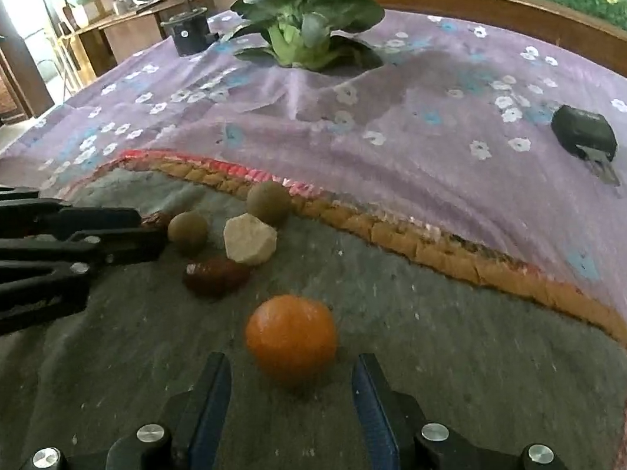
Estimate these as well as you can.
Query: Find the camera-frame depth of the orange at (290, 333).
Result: around 0.124 m
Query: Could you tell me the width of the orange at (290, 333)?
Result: around 0.032 m
